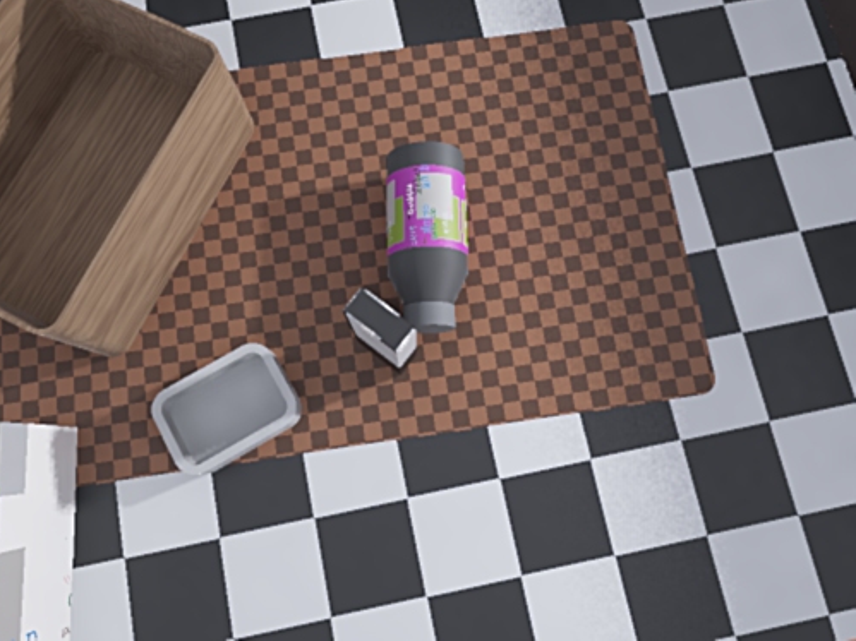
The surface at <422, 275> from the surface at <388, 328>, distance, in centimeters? 7
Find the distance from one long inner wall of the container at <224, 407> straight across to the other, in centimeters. 4
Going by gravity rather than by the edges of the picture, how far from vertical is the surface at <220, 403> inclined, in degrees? 90
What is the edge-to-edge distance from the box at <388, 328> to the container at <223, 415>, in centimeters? 5
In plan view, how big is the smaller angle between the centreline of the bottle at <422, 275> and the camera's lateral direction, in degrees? 88
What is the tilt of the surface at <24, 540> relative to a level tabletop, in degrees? 90
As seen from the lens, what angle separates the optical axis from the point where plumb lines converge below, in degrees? 11
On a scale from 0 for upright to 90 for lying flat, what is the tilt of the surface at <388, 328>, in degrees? 90
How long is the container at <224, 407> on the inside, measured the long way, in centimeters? 6
